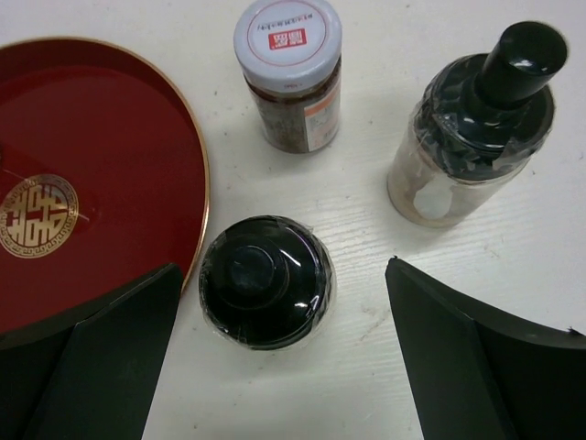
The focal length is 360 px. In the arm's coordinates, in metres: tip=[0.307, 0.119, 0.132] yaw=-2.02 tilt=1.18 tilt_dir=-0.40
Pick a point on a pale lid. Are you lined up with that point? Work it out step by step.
Pale lid: at (288, 74)
Where the gripper would land, going straight down: (282, 269)
Offset right in the picture ≈ 0.002 m
Offset up in the picture ≈ 0.109 m
Picture right, in the arm's axes = (cos(yaw), sin(yaw)) = (cos(-2.02), sin(-2.02)) = (-0.434, -0.901)
Picture up, in the arm's axes = (-sin(yaw), cos(yaw)) = (0.901, -0.434)
Move = offset right × picture right + offset up × picture up = 0.002 × (-0.434, -0.901) + 0.109 × (0.901, -0.434) = (0.097, -0.049) m
New position = tip + move = (0.307, 0.119) + (0.097, -0.049) = (0.404, 0.070) m
Distance to move = √(0.097² + (-0.049)²) = 0.109 m
Lined up (within 0.02 m)? 0.109 ≥ 0.02, so no
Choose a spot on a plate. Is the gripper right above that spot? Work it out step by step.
Plate: at (110, 165)
Where the gripper would land, going straight down: (282, 269)
Offset right in the picture ≈ -0.159 m
Offset up in the picture ≈ 0.110 m
Picture right, in the arm's axes = (cos(yaw), sin(yaw)) = (cos(-2.02), sin(-2.02)) = (-0.434, -0.901)
Picture up, in the arm's axes = (-sin(yaw), cos(yaw)) = (0.901, -0.434)
Move = offset right × picture right + offset up × picture up = -0.159 × (-0.434, -0.901) + 0.110 × (0.901, -0.434) = (0.168, 0.096) m
New position = tip + move = (0.307, 0.119) + (0.168, 0.096) = (0.475, 0.215) m
Distance to move = √(0.168² + 0.096²) = 0.193 m
Lined up (within 0.02 m)? 0.193 ≥ 0.02, so no
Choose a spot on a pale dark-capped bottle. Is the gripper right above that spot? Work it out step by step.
Pale dark-capped bottle: at (476, 129)
Where the gripper would land, going straight down: (282, 269)
Offset right in the picture ≈ 0.086 m
Offset up in the picture ≈ 0.058 m
Picture right, in the arm's axes = (cos(yaw), sin(yaw)) = (cos(-2.02), sin(-2.02)) = (-0.434, -0.901)
Picture up, in the arm's axes = (-sin(yaw), cos(yaw)) = (0.901, -0.434)
Move = offset right × picture right + offset up × picture up = 0.086 × (-0.434, -0.901) + 0.058 × (0.901, -0.434) = (0.015, -0.103) m
New position = tip + move = (0.307, 0.119) + (0.015, -0.103) = (0.322, 0.016) m
Distance to move = √(0.015² + (-0.103)²) = 0.104 m
Lined up (within 0.02 m)? 0.104 ≥ 0.02, so no
